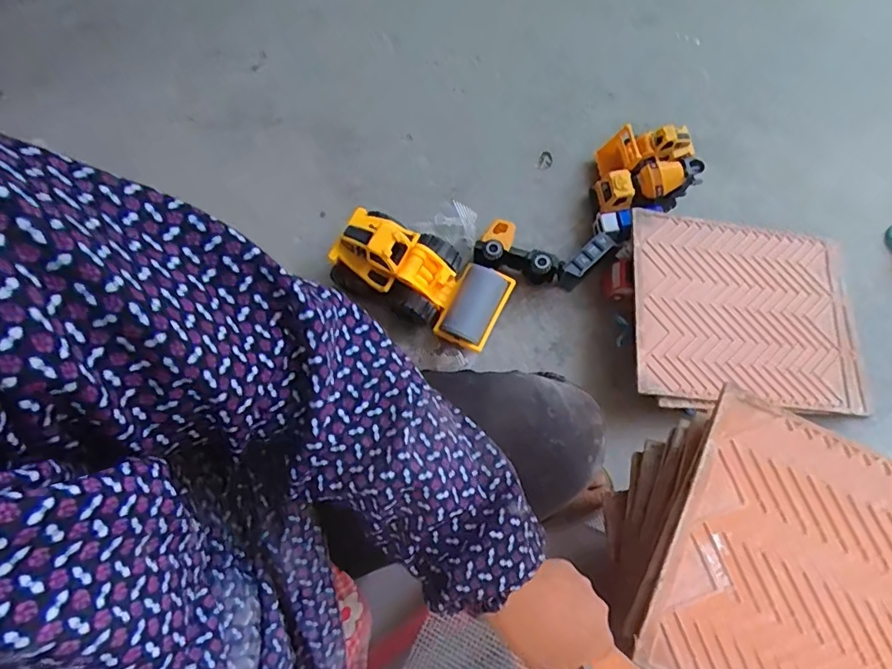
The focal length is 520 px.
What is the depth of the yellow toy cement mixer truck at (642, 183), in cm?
78.4
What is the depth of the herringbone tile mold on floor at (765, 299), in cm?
74.1
